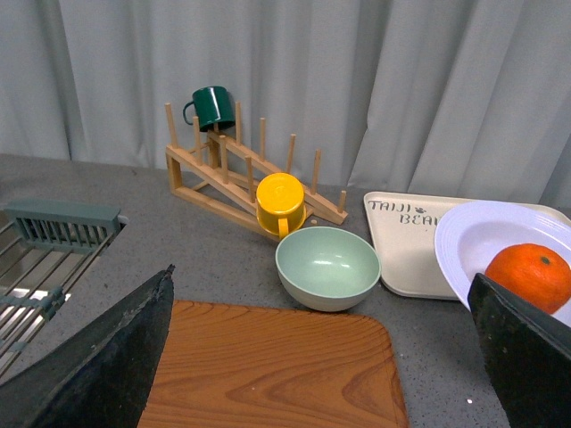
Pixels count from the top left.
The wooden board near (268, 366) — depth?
39 centimetres
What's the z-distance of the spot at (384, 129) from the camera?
67 centimetres
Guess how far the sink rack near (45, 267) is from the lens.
58 centimetres
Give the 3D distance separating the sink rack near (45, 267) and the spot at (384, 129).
64 centimetres
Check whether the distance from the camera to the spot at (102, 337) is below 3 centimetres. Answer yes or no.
no
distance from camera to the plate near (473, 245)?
44 centimetres
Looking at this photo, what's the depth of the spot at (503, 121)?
65 centimetres
